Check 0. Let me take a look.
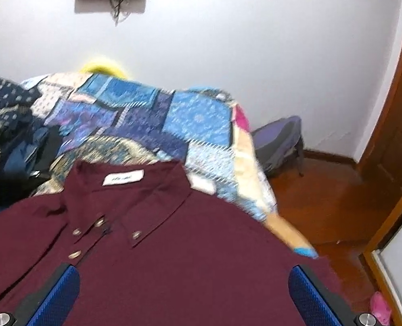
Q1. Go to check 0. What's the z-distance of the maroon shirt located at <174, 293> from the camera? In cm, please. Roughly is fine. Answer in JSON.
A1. {"answer_cm": 21}

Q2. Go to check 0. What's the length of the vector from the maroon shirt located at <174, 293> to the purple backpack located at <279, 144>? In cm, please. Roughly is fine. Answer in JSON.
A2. {"answer_cm": 134}

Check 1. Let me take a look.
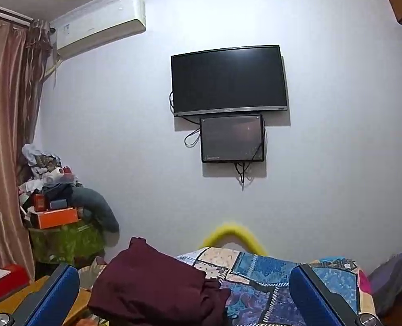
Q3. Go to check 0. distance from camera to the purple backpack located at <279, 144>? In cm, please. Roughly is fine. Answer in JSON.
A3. {"answer_cm": 144}

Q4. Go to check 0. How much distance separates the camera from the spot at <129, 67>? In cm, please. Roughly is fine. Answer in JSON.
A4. {"answer_cm": 139}

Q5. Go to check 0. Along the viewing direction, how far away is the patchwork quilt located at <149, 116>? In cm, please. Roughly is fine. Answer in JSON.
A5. {"answer_cm": 69}

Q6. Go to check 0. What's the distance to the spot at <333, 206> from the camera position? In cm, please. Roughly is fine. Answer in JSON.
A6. {"answer_cm": 140}

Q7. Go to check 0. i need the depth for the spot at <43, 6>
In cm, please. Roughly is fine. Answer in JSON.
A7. {"answer_cm": 105}

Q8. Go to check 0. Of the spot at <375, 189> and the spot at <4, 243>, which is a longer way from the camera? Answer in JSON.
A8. {"answer": "spot at <375, 189>"}

